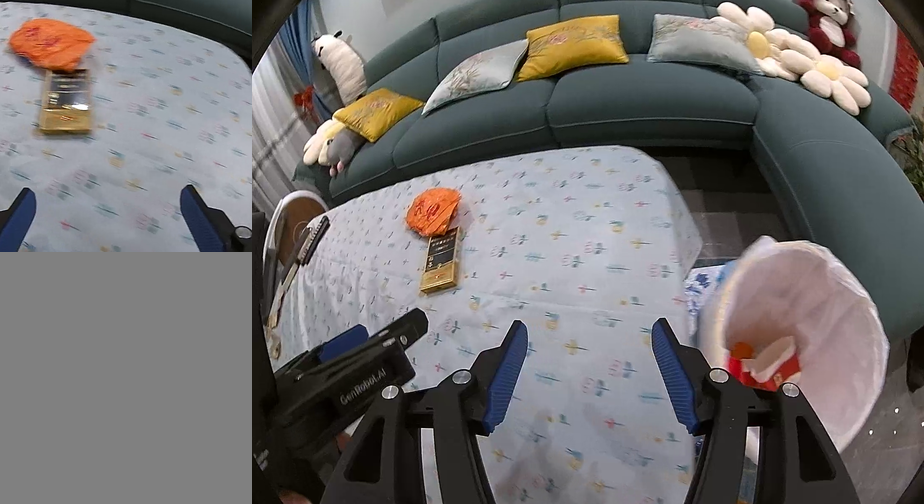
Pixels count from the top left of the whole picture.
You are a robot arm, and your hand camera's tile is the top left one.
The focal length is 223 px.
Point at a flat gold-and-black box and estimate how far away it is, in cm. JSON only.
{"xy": [68, 101], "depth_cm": 26.5}
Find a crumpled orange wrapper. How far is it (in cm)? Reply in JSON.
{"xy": [51, 42], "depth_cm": 30.0}
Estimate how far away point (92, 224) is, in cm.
20.7
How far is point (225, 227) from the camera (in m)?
0.076
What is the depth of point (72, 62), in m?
0.281
